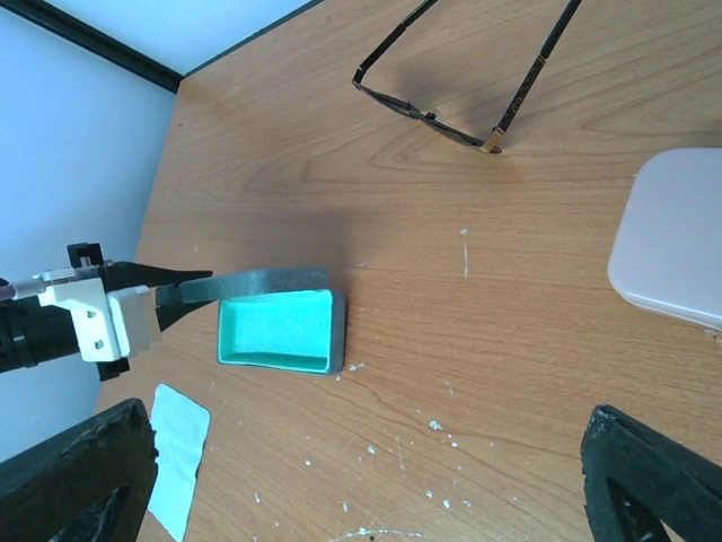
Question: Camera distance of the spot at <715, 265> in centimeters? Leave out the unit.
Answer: 16.9

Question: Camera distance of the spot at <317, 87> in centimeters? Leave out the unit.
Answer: 45.0

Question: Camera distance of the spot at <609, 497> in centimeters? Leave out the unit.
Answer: 8.4

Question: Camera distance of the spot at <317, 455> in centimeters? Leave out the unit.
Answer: 33.8

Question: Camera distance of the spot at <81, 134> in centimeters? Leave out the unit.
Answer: 71.8

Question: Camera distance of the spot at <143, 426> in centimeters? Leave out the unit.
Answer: 9.1

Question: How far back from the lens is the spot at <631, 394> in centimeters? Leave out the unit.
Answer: 20.6

